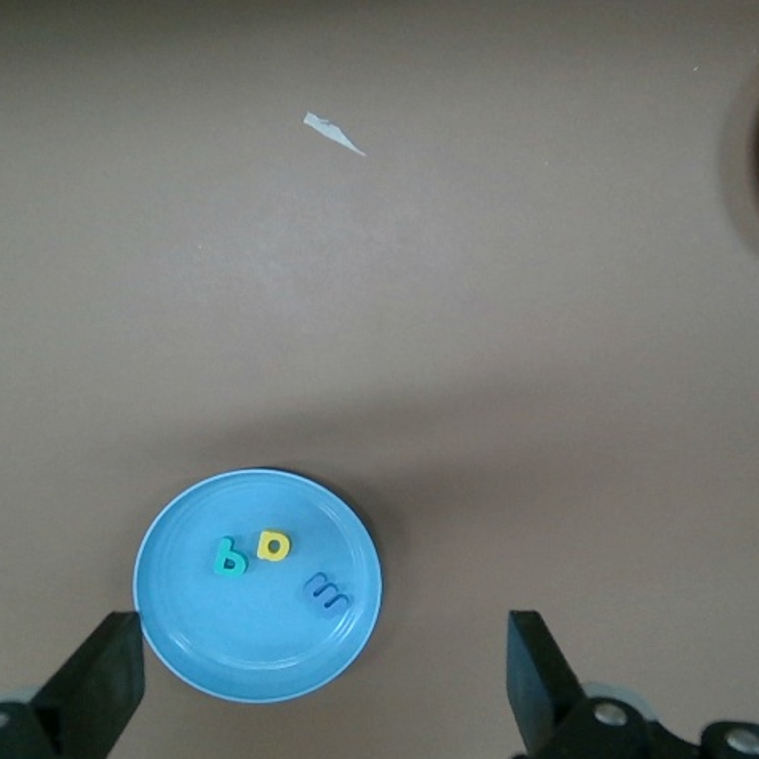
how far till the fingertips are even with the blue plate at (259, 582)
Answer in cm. about 34.1 centimeters
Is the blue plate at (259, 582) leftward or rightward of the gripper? left
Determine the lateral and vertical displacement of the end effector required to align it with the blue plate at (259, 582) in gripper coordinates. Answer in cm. left: 7.9 centimeters / down: 12.8 centimeters
